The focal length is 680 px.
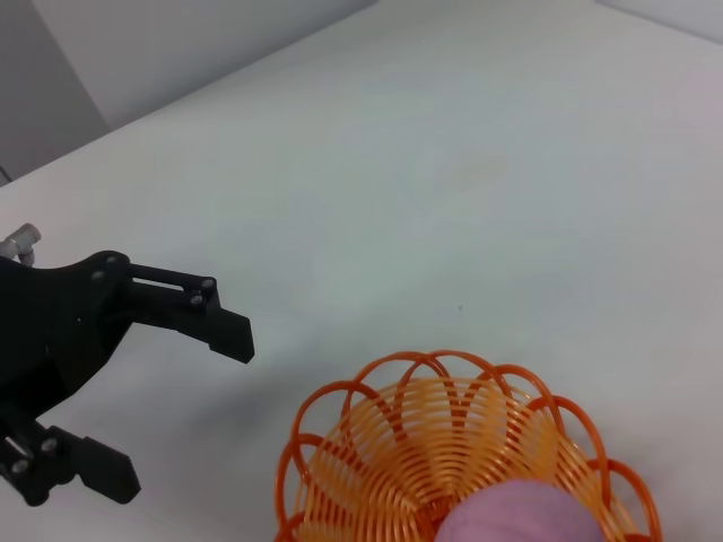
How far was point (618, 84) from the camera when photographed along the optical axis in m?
0.47

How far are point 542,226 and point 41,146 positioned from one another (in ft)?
2.51

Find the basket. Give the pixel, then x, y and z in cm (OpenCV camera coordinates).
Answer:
(452, 445), at (3.4, 7.0, 27.9)

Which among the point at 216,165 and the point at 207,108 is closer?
the point at 216,165

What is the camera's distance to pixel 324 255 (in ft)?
1.38

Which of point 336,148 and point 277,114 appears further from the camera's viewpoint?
point 277,114

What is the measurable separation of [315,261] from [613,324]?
0.18 m

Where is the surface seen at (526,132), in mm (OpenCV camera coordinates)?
(105, -94, 455)

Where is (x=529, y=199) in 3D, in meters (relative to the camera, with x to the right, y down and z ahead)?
(0.095, -0.044, 0.404)

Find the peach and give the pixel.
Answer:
(530, 515)

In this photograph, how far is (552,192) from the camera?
15.85 inches

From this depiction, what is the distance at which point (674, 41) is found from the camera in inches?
19.10

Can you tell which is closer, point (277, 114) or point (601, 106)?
point (601, 106)

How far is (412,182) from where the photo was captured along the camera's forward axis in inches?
17.72

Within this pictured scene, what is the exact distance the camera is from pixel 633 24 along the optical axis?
20.36 inches

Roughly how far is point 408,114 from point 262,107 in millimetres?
147

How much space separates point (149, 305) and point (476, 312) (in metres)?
0.17

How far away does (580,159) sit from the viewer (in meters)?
0.42

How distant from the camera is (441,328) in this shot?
349mm
